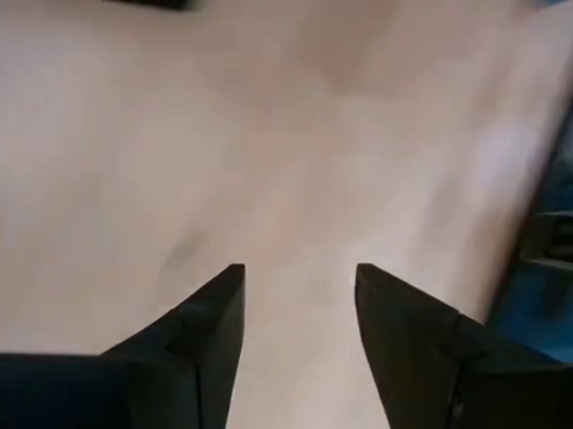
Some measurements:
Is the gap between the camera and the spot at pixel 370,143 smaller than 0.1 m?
no
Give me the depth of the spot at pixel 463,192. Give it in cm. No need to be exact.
The spot at pixel 463,192 sits about 29 cm away.
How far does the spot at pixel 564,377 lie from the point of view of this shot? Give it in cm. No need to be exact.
About 4 cm.
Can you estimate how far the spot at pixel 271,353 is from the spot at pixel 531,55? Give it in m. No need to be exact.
About 0.31 m apart.
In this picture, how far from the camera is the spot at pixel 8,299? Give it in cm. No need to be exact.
It's 15 cm away.
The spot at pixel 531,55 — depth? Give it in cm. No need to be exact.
33 cm from the camera.
